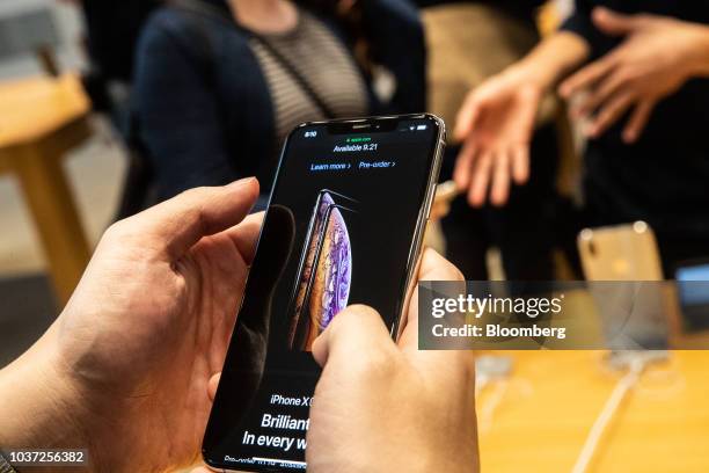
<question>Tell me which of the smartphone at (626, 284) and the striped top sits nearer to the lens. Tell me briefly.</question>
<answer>The smartphone.</answer>
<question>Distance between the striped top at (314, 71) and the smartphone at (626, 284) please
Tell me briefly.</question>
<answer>About 2.6 feet.</answer>
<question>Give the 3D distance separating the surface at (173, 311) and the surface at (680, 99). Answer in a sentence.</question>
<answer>I'd say 2.9 feet.</answer>
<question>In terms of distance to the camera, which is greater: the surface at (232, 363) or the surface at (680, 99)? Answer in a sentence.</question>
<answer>The surface at (680, 99) is further.</answer>
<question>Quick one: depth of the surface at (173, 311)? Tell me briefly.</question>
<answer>3.8 feet from the camera.</answer>
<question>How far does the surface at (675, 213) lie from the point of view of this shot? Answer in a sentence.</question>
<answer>It's 5.8 feet away.</answer>
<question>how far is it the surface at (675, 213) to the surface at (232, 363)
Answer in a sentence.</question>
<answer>That's roughly 3.1 feet.</answer>
